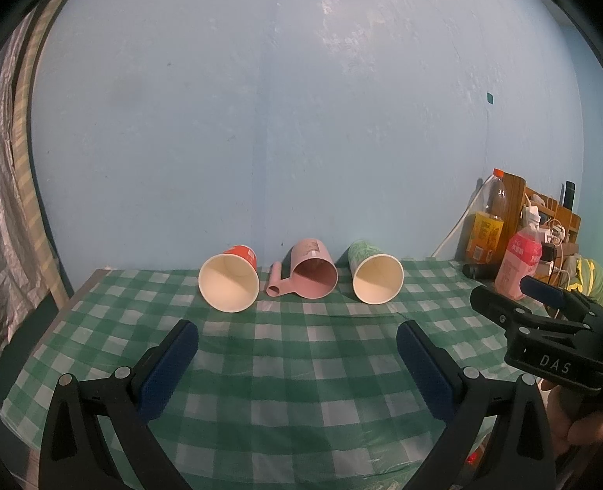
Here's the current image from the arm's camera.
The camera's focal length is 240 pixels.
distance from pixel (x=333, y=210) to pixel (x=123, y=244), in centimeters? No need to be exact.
43 cm
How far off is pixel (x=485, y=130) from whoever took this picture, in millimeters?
438 mm
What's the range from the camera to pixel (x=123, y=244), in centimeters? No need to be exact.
39 cm
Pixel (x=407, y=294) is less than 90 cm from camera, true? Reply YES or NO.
YES
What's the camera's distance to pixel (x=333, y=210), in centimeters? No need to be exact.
45 cm
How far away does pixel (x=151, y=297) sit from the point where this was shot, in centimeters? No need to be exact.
33 cm
